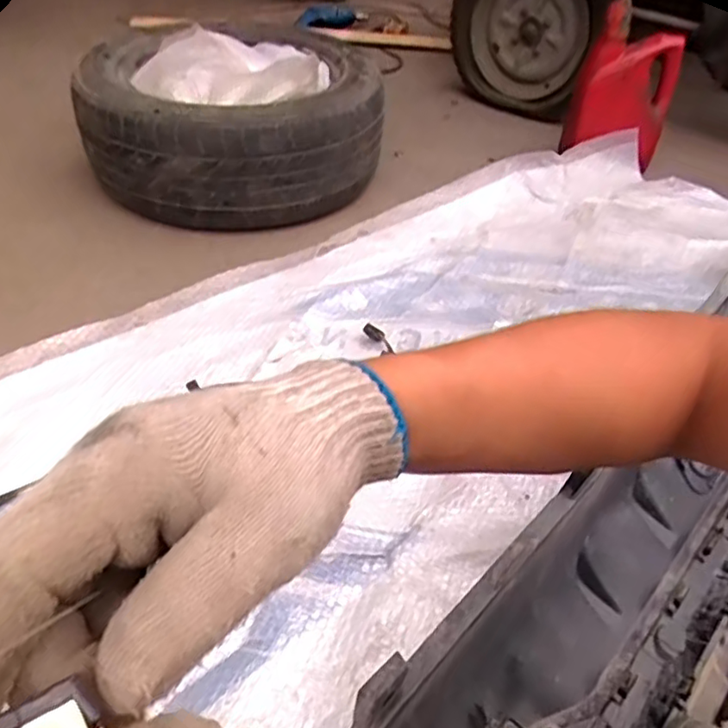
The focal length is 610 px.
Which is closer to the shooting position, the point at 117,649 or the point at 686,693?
the point at 117,649

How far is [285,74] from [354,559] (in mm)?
907

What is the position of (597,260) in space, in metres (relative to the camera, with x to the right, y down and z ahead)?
(0.432, -0.191, 1.123)

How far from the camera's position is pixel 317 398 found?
0.207m

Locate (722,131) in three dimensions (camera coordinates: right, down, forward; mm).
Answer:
(951, -617, 1609)

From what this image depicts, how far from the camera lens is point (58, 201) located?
1.217m

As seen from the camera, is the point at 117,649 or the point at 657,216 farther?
the point at 657,216

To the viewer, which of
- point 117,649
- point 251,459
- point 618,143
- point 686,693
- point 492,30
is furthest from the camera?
point 492,30

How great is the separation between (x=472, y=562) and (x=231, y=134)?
766 mm

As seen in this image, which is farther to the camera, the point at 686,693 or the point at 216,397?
the point at 686,693

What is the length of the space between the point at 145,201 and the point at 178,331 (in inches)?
12.94

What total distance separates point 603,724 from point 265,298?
743 millimetres

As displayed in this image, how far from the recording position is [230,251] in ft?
3.589

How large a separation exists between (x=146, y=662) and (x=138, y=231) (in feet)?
3.539

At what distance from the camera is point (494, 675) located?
55.3 cm

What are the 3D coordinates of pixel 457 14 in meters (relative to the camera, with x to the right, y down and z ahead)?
(0.269, -1.007, 1.746)

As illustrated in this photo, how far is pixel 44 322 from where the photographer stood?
3.046 feet

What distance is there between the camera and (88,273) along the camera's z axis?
1019 millimetres

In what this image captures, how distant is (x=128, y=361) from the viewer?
869 millimetres

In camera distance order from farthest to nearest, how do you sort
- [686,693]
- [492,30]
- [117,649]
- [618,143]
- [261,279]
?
1. [492,30]
2. [618,143]
3. [261,279]
4. [686,693]
5. [117,649]

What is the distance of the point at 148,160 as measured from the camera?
1060 mm

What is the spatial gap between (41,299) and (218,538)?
947 millimetres

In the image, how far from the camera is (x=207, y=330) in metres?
0.937
